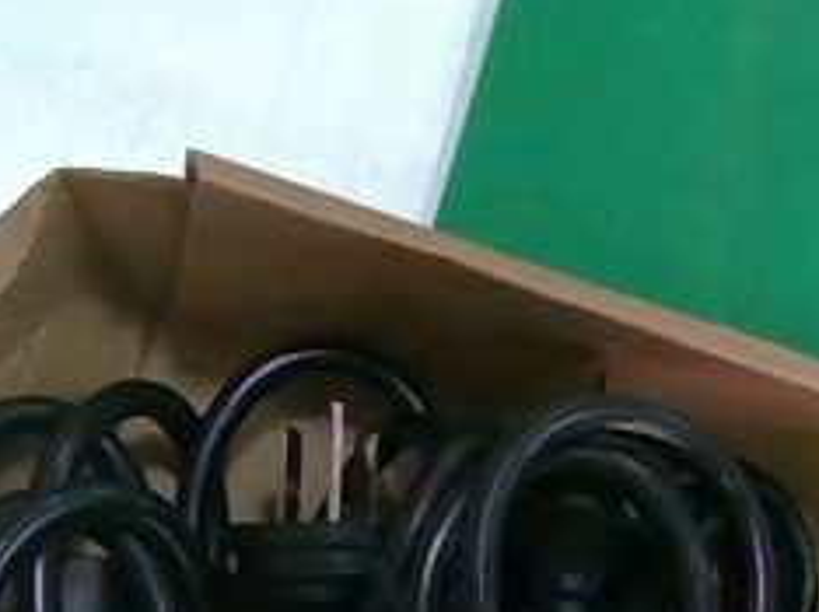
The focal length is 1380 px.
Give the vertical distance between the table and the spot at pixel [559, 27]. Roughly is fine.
0.00 m
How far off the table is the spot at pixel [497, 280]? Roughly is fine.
0.05 m
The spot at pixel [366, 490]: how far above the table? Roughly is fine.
0.02 m
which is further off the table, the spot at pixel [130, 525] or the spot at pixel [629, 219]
the spot at pixel [130, 525]
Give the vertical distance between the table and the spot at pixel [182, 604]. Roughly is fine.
0.03 m
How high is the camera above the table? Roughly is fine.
0.26 m
